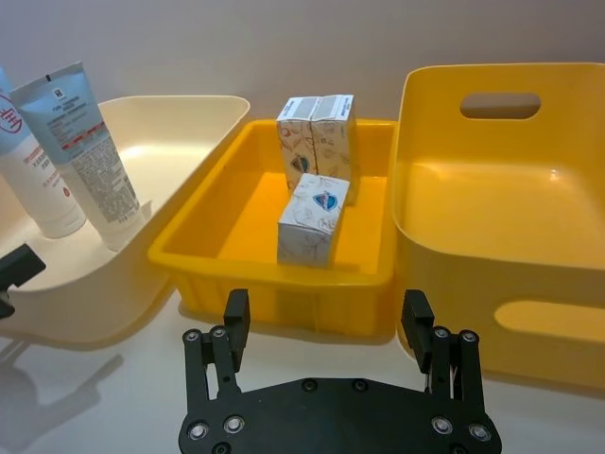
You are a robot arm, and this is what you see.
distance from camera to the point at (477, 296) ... 19.5 centimetres
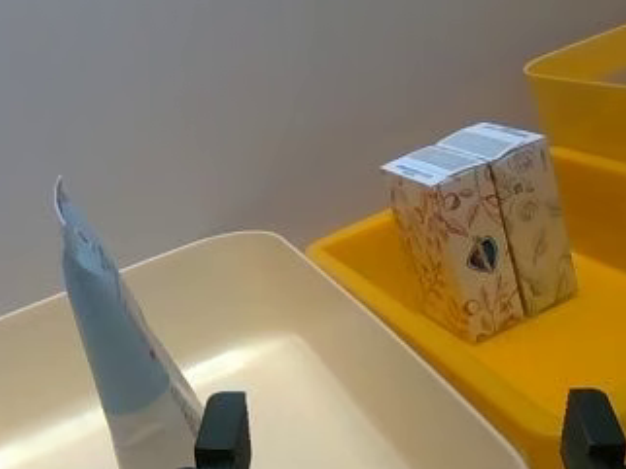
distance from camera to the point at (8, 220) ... 45.2 centimetres
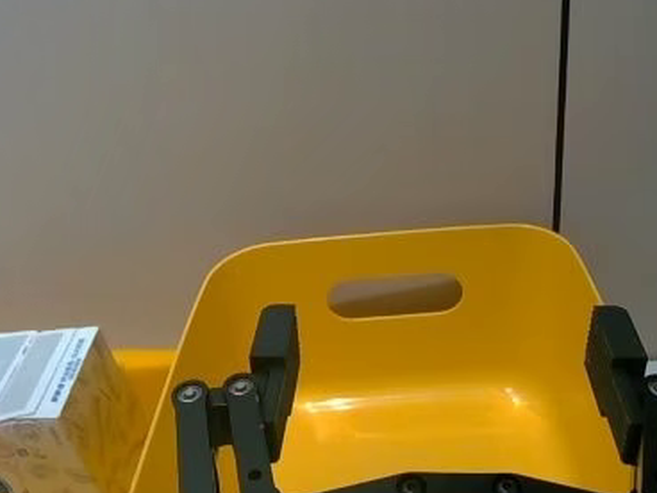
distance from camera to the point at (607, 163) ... 37.4 centimetres
